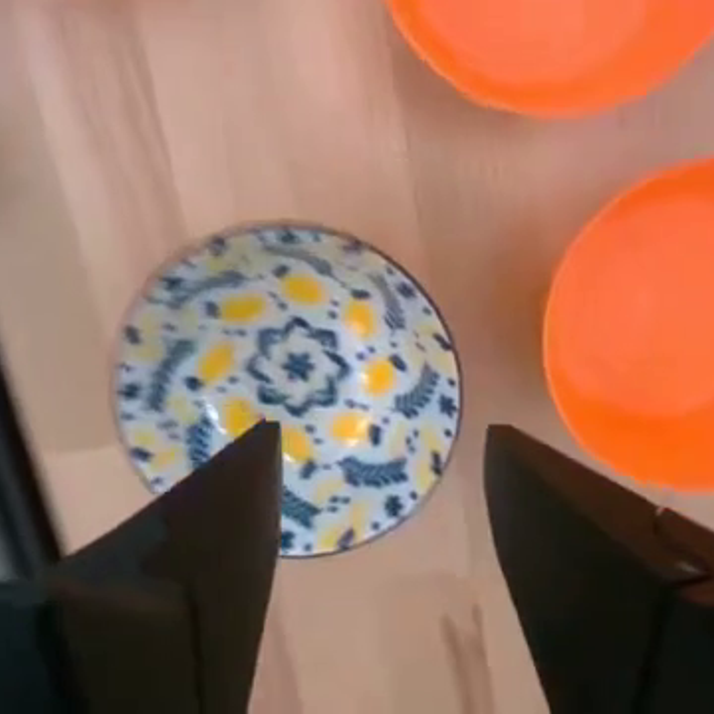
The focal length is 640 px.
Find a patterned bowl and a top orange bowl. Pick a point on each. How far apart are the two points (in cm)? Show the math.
Patterned bowl: at (286, 330), depth: about 26.1 cm
Top orange bowl: at (552, 58), depth: about 24.0 cm
Offset across the image: about 14.4 cm
Depth offset = 26.1 - 24.0 = 2.1 cm
Total distance = sqrt(offset across the image^2 + depth offset^2) = sqrt(14.4^2 + 2.1^2) = 14.6 cm
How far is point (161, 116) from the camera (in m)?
0.26
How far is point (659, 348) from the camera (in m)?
0.27
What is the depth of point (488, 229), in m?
0.26
